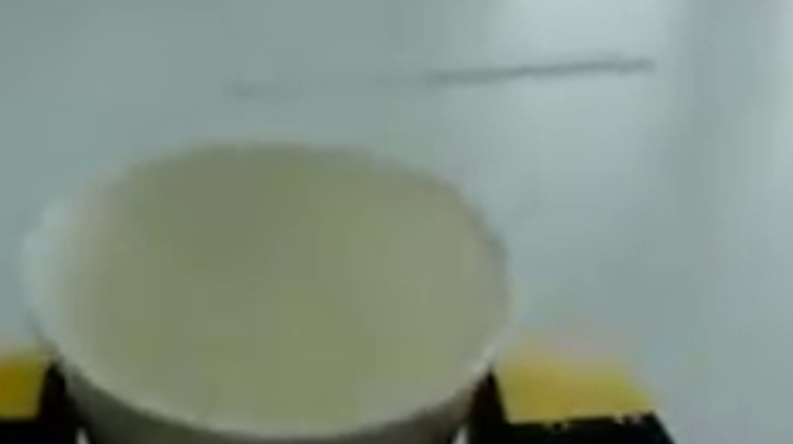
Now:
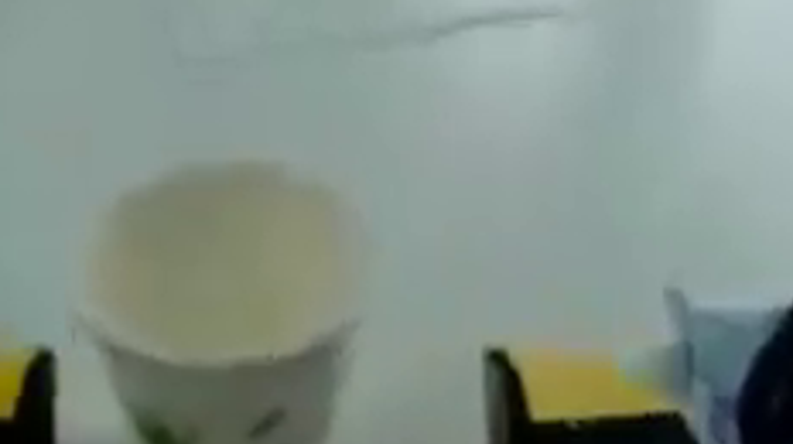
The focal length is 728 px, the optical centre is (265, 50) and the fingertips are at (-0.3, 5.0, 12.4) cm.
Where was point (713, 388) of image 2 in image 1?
out of view
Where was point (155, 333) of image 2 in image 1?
[147, 369]
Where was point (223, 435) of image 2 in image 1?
out of view
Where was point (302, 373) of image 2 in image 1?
out of view
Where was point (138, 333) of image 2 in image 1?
[118, 366]
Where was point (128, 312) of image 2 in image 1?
[111, 327]
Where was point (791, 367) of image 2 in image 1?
out of view
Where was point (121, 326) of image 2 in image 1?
[93, 352]
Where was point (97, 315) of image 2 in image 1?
[60, 332]
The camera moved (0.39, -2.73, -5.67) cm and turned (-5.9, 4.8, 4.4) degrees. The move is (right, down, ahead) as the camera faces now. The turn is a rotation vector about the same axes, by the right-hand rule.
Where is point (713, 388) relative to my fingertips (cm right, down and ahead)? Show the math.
Same point in image 1: out of view, so can't triangulate
Depth by eye ≈ 16.6 cm
Right of the camera ≈ 13.1 cm
Down from the camera ≈ 9.9 cm
Offset = (right, down, depth) − fingertips = (13.1, 9.9, 16.6) − (-0.3, 5.0, 12.4) = (13.4, 4.9, 4.2) cm
Would the fingertips close on that exact spot? no
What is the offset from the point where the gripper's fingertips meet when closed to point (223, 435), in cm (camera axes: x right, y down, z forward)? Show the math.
Same point in image 1: out of view, so can't triangulate
Depth by eye ≈ 14.0 cm
Right of the camera ≈ -0.9 cm
Down from the camera ≈ 8.2 cm
Offset = (right, down, depth) − fingertips = (-0.9, 8.2, 14.0) − (-0.3, 5.0, 12.4) = (-0.6, 3.2, 1.6) cm
Would the fingertips close on that exact spot? no
